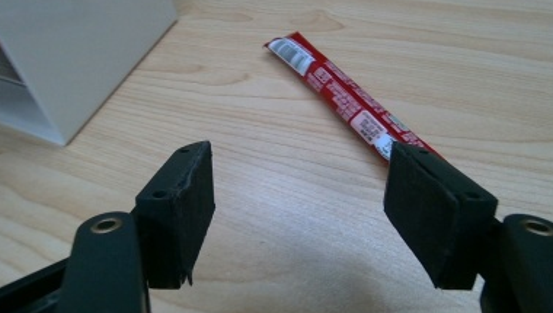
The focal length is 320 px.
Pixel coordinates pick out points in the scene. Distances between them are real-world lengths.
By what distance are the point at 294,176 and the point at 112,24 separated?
142 mm

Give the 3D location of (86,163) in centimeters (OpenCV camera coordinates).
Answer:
(-10.4, 0.4, 17.2)

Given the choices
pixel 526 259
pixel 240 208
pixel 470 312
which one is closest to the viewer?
pixel 526 259

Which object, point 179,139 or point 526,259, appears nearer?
point 526,259

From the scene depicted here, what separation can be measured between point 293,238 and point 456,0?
0.673 feet

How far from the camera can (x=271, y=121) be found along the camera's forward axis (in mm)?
176

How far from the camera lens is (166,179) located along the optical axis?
77 mm

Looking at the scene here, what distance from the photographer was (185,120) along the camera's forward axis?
183 mm

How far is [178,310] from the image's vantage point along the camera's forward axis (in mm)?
127

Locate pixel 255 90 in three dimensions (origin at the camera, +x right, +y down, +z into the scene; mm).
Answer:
(-13, -39, 190)

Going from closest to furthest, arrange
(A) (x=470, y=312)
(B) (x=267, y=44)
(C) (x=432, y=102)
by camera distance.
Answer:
1. (A) (x=470, y=312)
2. (C) (x=432, y=102)
3. (B) (x=267, y=44)

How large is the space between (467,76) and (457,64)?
1.1cm

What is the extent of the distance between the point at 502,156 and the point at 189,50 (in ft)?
0.64

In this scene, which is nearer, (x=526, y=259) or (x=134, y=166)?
(x=526, y=259)

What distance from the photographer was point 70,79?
0.17m

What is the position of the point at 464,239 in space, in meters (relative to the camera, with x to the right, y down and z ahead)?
(0.042, 0.019, 0.071)

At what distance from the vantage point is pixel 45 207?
0.523ft

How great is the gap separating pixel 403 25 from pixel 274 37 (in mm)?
87

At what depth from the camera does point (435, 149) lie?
0.16m

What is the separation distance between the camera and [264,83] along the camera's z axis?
0.19 meters

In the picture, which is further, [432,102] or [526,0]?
[526,0]

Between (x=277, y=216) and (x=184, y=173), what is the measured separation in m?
0.07

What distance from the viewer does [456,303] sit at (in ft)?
0.39
